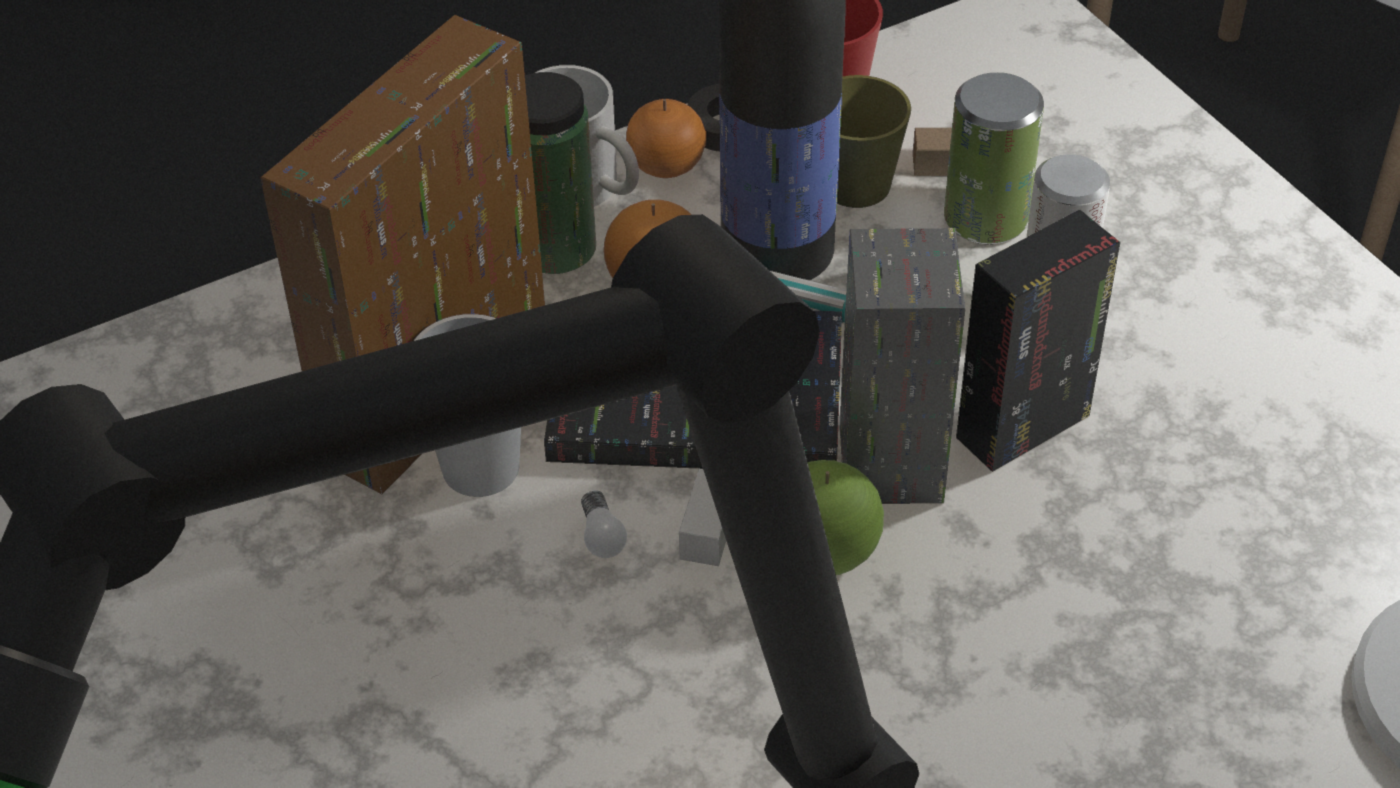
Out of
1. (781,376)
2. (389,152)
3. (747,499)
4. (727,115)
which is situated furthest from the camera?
(727,115)

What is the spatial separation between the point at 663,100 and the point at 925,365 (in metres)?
0.402

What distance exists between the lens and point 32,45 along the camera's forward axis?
2.878 m

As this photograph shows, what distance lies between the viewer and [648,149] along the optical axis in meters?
1.684

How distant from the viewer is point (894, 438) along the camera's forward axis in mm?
1438

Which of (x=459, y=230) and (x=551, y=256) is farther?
(x=551, y=256)

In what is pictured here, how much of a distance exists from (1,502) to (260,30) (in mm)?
1510

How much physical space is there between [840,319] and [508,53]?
332 millimetres

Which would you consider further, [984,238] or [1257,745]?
[984,238]

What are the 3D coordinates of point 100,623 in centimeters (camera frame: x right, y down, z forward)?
(-39.6, 15.2, 142.5)

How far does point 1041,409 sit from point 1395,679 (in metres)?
0.295

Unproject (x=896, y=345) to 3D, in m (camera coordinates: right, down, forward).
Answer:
(0.125, -0.031, 1.373)

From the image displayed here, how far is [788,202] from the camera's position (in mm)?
1573

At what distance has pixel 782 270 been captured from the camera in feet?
5.325

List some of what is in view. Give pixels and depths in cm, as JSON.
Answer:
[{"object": "jar", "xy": [561, 171], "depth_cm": 156.8}, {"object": "can", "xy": [993, 157], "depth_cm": 159.6}]

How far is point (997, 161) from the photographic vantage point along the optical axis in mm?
1599

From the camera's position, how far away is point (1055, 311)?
4.665 feet

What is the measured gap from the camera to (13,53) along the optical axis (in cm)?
286.7
